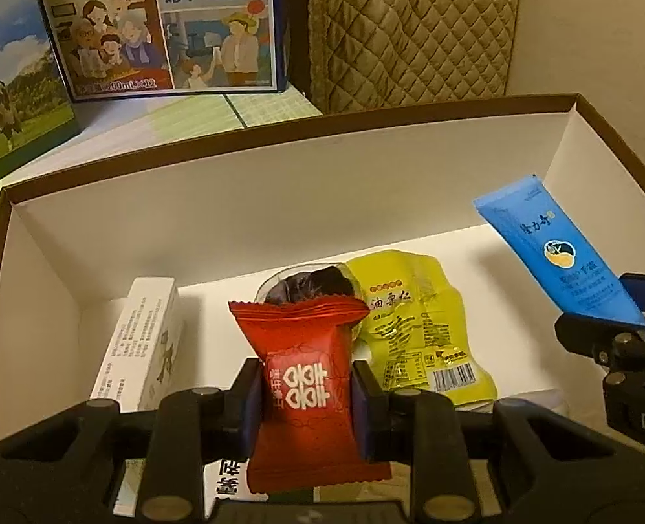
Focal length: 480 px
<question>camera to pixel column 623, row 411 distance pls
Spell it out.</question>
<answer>thirteen centimetres</answer>
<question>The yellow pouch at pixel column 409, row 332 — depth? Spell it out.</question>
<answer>twenty-eight centimetres</answer>
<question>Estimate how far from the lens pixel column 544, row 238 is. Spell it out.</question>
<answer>twenty-three centimetres</answer>
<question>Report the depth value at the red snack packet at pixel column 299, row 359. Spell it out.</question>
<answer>fourteen centimetres</answer>
